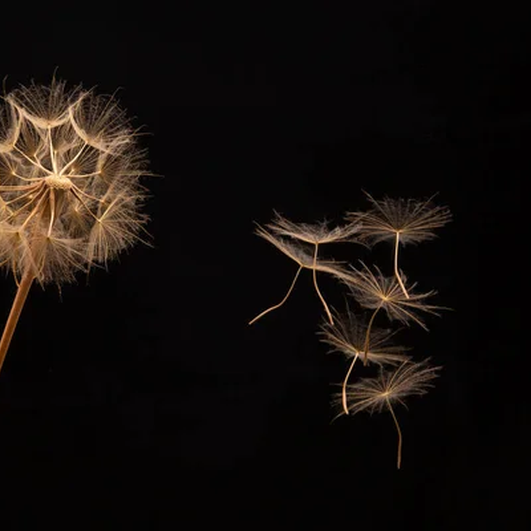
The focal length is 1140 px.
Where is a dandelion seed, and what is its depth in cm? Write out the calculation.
Location: (390, 390)
Opposite edges: (341, 413), (438, 367)
Span in the image = √((438 − 341)² + (413 − 367)²) = 107 px
True span ≈ 3.2 cm
Distance from the camera = focal length × true span / span in the image = 1140 × 3.2 / 107 = 34.1 cm
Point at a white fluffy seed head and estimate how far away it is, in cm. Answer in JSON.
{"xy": [49, 182], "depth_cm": 30.7}
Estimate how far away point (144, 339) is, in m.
0.369
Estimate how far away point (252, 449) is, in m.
0.374
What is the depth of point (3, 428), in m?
0.370
